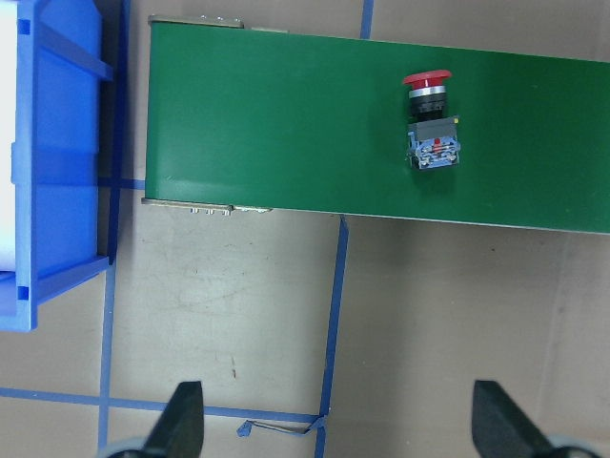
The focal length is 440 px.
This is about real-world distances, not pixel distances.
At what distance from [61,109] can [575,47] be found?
1.627 ft

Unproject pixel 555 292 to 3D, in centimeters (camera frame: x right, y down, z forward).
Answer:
(26.8, 6.7, 47.8)

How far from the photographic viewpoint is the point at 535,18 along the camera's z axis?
44.8 centimetres

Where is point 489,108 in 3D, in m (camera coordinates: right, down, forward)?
(0.161, -0.108, 0.390)

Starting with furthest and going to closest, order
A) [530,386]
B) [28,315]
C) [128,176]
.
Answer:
[530,386] → [128,176] → [28,315]

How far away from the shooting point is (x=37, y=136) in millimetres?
336

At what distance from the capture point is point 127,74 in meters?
0.445

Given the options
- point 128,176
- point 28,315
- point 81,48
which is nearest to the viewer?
point 28,315

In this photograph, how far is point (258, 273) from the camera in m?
0.470

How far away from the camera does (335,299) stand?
0.474 meters

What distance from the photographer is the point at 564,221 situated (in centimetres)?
40.0

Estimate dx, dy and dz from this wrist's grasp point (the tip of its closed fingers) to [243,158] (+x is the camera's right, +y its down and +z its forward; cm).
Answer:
(-6.9, -12.1, 22.8)

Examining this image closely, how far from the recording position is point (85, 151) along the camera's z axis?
1.370ft

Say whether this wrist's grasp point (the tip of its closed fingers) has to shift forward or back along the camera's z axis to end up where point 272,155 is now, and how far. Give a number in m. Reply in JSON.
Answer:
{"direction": "forward", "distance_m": 0.229}

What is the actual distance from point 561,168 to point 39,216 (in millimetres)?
444

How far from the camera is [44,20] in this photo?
32.8cm

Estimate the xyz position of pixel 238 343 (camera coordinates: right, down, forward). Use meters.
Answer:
(-0.074, 0.121, 0.477)

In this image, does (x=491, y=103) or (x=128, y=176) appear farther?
(x=128, y=176)

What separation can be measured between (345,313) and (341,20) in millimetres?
302

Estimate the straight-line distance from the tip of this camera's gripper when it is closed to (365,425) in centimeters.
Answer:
36.9

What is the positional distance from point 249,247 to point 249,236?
0.040 feet

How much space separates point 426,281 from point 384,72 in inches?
8.68

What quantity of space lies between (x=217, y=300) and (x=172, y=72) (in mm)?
231

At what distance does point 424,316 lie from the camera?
0.478 metres

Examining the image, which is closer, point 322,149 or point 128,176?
point 322,149

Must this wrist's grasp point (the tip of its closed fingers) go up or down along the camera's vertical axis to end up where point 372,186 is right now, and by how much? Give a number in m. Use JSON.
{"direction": "up", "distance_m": 0.097}
